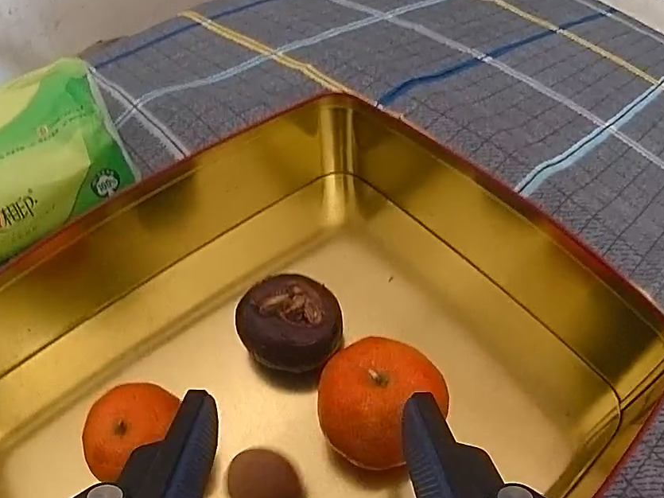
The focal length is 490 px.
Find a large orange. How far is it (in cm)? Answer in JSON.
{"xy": [373, 376], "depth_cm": 13.8}
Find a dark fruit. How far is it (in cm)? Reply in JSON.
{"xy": [289, 323], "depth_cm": 16.7}
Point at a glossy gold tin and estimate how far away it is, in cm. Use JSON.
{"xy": [558, 362], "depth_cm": 16.7}
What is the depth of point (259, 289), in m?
0.175
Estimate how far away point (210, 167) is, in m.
0.190
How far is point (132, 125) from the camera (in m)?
0.289
